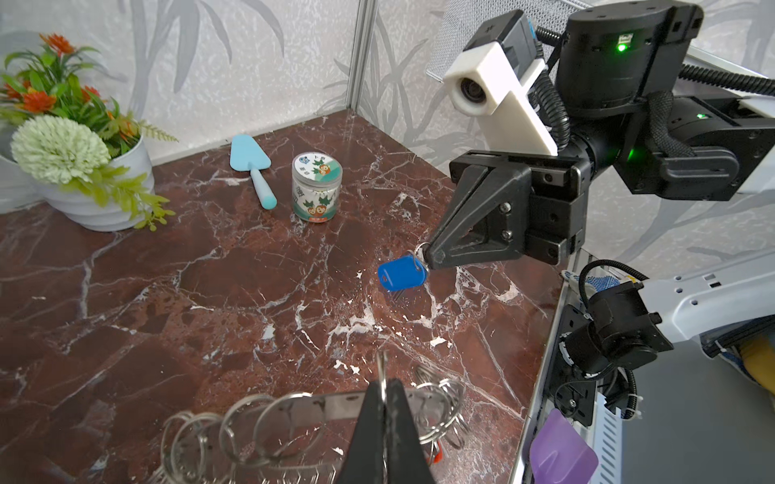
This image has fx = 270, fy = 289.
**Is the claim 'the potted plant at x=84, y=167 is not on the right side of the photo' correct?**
Yes.

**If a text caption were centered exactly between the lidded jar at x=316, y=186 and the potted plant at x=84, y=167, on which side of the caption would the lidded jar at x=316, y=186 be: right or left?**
Right.

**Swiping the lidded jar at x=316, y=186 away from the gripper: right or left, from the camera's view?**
Left.

